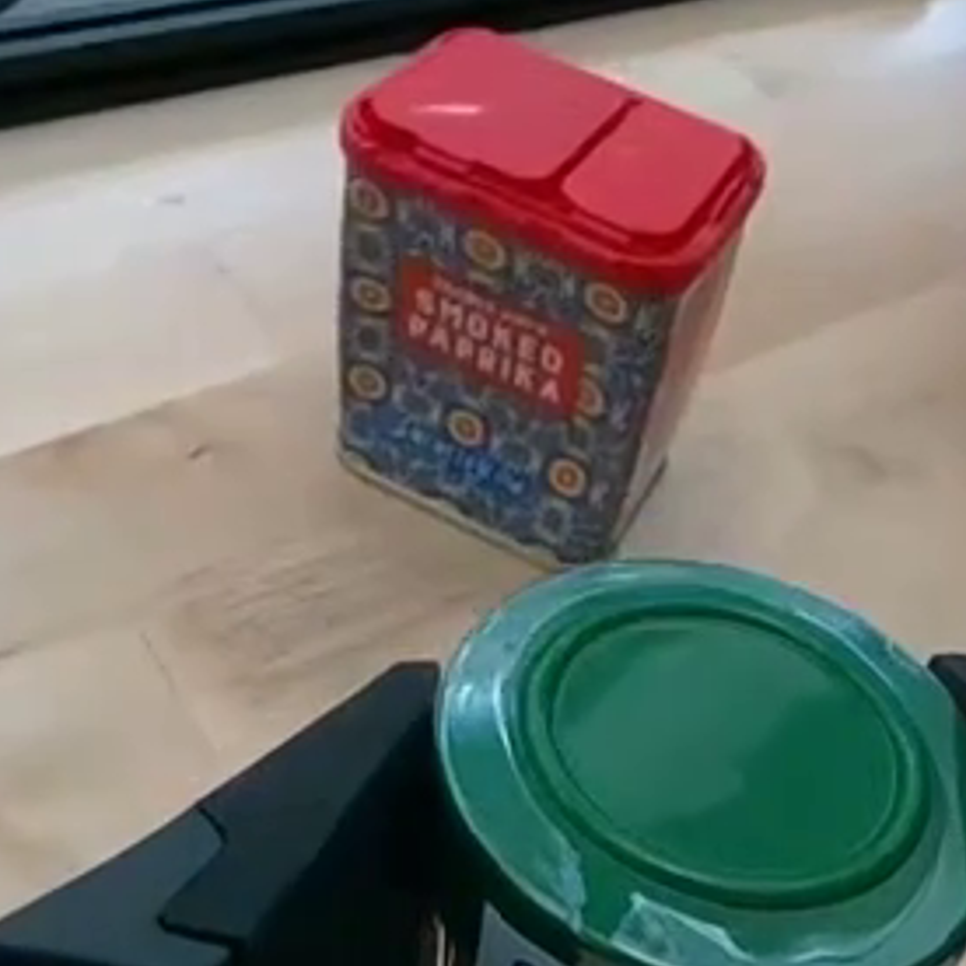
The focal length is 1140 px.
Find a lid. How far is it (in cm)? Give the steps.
Position in the image: (537, 145)
Endpoints: (382, 83), (734, 231)
Span in the image = √((734 - 382)² + (231 - 83)²) = 382 px
True span ≈ 6.3 cm
Depth = focal length × true span / span in the image = 1140 × 6.3 / 382 = 18.8 cm
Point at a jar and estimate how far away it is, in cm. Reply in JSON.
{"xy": [722, 831], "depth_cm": 8.0}
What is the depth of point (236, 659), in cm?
20.5
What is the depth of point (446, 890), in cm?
8.5
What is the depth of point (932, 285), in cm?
31.9
